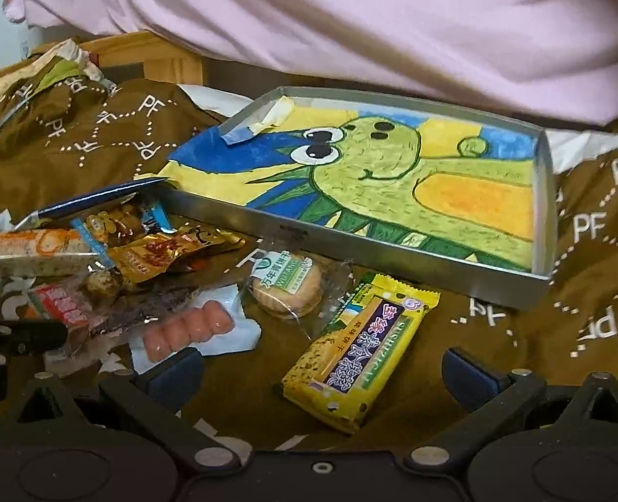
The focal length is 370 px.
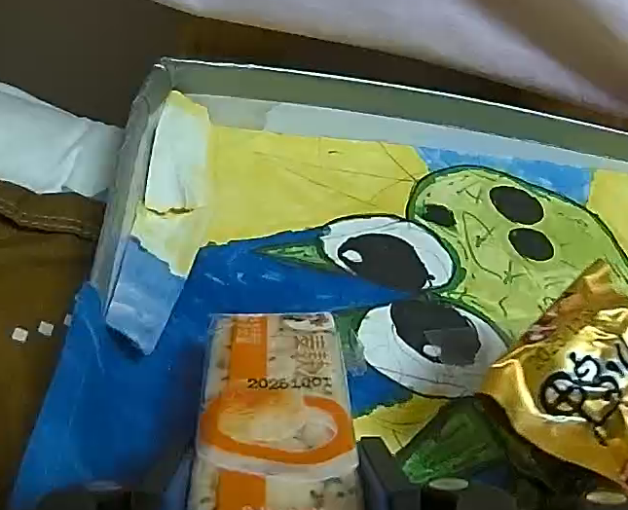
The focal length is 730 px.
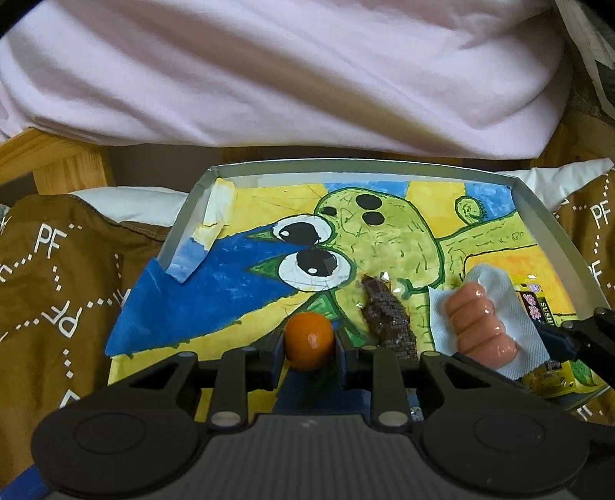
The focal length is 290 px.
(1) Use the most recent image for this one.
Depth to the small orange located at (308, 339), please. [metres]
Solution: Measured from the camera, the small orange located at (308, 339) is 0.134 metres away.
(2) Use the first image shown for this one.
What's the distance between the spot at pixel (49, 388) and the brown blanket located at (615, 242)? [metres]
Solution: The vector from the spot at pixel (49, 388) to the brown blanket located at (615, 242) has a length of 0.351 metres.
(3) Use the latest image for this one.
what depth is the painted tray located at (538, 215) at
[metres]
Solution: The picture puts the painted tray located at (538, 215) at a depth of 0.227 metres.
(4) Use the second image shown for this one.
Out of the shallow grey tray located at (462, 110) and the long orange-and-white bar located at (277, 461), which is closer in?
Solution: Depth-wise, of the shallow grey tray located at (462, 110) and the long orange-and-white bar located at (277, 461), the nearer is the long orange-and-white bar.
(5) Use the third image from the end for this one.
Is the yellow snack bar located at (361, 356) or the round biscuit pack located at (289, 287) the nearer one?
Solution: Of the yellow snack bar located at (361, 356) and the round biscuit pack located at (289, 287), the shallower in depth is the yellow snack bar.
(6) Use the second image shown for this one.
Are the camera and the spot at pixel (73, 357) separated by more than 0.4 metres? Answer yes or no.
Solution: no
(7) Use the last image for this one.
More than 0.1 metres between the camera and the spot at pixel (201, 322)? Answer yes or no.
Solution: yes
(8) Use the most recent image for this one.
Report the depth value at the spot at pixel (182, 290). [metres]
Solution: The z-distance from the camera to the spot at pixel (182, 290) is 0.194 metres.
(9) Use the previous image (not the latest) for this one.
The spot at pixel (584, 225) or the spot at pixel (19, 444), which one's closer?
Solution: When the spot at pixel (19, 444) and the spot at pixel (584, 225) are compared by distance to the camera, the closer is the spot at pixel (19, 444).
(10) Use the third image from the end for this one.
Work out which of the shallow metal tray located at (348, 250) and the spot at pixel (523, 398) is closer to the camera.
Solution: Of the shallow metal tray located at (348, 250) and the spot at pixel (523, 398), nearest the camera position is the spot at pixel (523, 398).
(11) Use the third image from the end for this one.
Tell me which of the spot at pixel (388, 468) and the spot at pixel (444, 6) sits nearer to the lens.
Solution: Weighing the spot at pixel (388, 468) against the spot at pixel (444, 6) for camera distance, the nearer is the spot at pixel (388, 468).
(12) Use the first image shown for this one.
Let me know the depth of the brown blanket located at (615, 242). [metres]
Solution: The brown blanket located at (615, 242) appears at a camera distance of 0.224 metres.
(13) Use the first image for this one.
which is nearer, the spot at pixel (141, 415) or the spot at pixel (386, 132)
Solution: Of the spot at pixel (141, 415) and the spot at pixel (386, 132), the shallower in depth is the spot at pixel (141, 415).
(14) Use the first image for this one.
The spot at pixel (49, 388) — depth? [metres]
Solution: From the lens, the spot at pixel (49, 388) is about 0.069 metres away.
